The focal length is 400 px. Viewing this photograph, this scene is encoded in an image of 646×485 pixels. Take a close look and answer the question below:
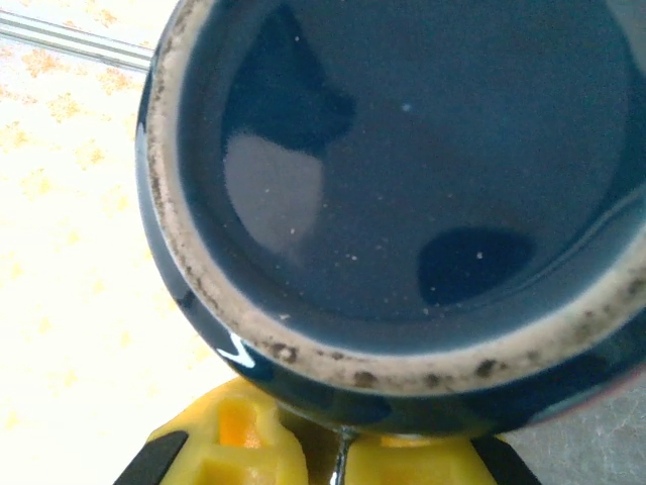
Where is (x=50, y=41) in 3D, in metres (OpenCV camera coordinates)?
(-0.466, -0.333, 0.660)

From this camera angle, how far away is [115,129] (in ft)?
2.235

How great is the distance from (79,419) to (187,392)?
16.1 centimetres

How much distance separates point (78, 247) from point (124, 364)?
0.671 feet

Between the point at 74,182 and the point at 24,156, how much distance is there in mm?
89

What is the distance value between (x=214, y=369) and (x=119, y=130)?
440mm

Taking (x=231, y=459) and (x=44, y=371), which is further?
(x=44, y=371)

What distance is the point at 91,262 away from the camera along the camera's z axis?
2.093 ft

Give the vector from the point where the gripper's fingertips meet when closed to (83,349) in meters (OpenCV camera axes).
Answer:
(-0.384, 0.137, 0.521)

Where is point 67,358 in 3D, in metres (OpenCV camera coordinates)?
(-0.405, 0.185, 0.608)

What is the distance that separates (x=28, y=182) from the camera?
64.1 centimetres

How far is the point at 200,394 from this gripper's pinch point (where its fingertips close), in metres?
0.616

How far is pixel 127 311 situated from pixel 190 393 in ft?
0.545

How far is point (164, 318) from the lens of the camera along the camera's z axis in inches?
25.30

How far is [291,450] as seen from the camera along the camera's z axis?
0.203 feet

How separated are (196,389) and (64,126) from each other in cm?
49.5

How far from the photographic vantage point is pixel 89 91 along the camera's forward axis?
68.4 cm

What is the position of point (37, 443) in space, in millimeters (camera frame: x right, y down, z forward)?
(-431, 304, 583)

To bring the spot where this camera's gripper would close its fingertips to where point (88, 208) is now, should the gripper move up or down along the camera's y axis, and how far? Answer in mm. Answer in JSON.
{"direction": "up", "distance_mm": 86}

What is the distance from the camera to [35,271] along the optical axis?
24.45 inches

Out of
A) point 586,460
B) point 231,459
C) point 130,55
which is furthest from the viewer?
point 130,55

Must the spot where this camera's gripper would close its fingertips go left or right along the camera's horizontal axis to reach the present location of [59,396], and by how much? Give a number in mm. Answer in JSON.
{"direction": "left", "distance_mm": 411}

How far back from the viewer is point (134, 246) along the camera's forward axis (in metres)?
0.654

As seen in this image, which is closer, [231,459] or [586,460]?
[231,459]

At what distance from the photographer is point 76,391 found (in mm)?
603

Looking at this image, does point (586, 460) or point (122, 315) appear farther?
point (122, 315)

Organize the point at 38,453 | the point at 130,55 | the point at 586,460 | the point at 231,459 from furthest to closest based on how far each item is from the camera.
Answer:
the point at 130,55
the point at 38,453
the point at 586,460
the point at 231,459
